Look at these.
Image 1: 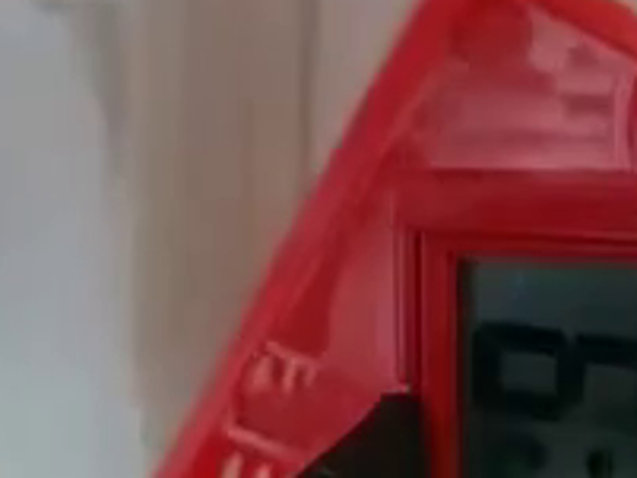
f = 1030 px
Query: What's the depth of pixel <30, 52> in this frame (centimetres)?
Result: about 21 centimeters
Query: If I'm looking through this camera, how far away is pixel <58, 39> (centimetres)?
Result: about 21 centimeters
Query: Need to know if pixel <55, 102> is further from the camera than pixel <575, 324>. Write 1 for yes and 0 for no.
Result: 1
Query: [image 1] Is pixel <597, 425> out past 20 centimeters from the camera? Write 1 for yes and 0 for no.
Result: 0
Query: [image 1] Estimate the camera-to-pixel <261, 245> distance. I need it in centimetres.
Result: about 22 centimeters
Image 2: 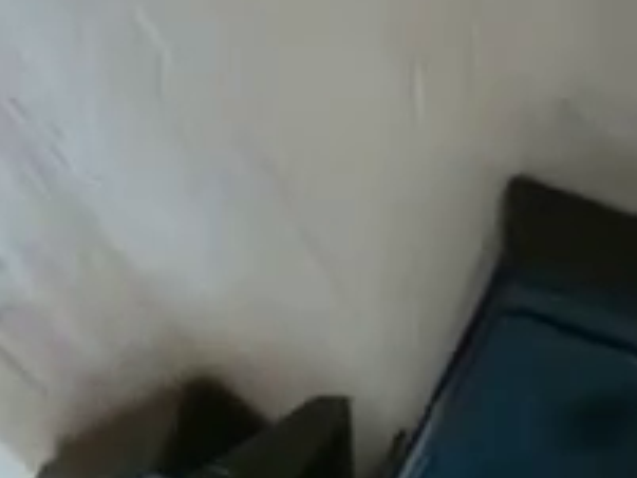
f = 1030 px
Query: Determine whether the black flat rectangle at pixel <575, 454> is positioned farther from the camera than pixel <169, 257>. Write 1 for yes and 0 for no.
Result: 0
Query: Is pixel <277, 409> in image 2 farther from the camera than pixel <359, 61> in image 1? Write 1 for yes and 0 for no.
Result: 0
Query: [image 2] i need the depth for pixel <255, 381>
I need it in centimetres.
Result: about 13 centimeters
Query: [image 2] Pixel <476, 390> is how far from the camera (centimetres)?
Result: about 10 centimeters
